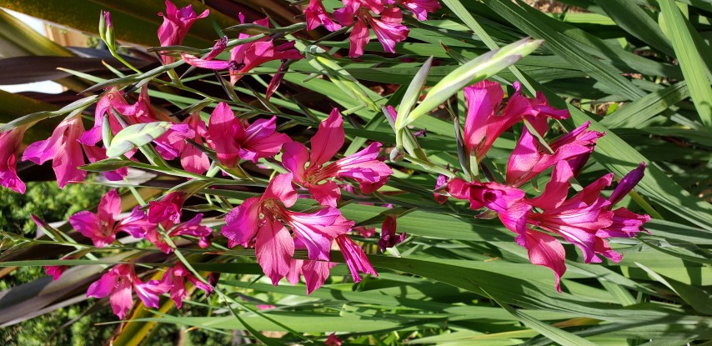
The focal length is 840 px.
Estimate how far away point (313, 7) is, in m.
0.482
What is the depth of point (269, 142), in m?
0.388
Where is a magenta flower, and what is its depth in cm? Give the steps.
Pixel: (273, 230)
Endpoints: (227, 222), (345, 232)
Apparent size = sqrt((345 - 227)^2 + (232 - 222)^2) = 118 px
True size ≈ 5.4 cm
Distance = focal length * true size / apparent size = 840 * 5.4 / 118 = 38.4 cm
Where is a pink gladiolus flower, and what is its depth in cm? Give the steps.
Pixel: (574, 219)
Endpoints: (513, 231), (648, 216)
Apparent size = sqrt((648 - 513)^2 + (231 - 216)^2) = 136 px
True size ≈ 6.0 cm
Distance = focal length * true size / apparent size = 840 * 6.0 / 136 = 37.1 cm
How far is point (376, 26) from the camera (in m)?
0.509
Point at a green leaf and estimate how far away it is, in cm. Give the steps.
Pixel: (136, 137)
Endpoints: (107, 150), (170, 122)
Apparent size = sqrt((170 - 107)^2 + (150 - 122)^2) = 69 px
True size ≈ 2.6 cm
Distance = focal length * true size / apparent size = 840 * 2.6 / 69 = 31.7 cm
